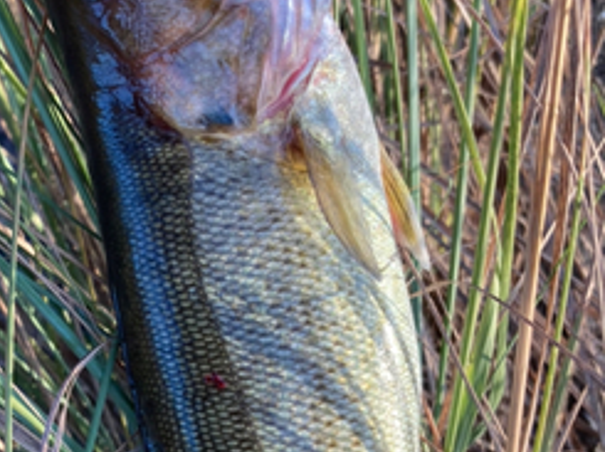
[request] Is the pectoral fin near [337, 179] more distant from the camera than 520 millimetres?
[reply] No
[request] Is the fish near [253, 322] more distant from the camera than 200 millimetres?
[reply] Yes
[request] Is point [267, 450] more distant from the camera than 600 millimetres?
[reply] No
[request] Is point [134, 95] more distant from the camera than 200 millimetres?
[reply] Yes
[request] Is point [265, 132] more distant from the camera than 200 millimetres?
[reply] Yes
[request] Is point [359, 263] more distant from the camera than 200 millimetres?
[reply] Yes
